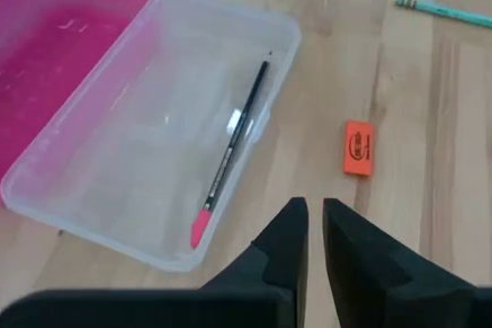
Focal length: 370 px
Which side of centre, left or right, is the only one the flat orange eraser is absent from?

left

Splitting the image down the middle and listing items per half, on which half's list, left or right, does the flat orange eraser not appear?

left

